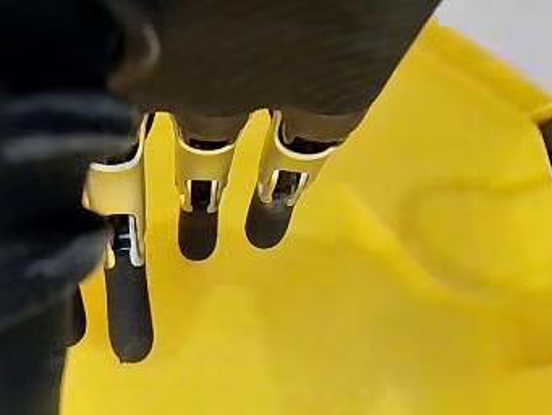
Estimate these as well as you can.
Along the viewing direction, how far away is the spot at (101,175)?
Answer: 12.6cm.
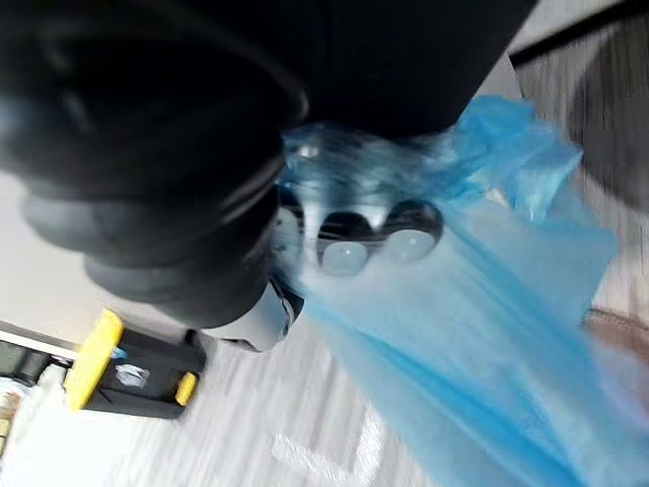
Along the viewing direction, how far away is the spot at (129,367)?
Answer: 112.4cm.
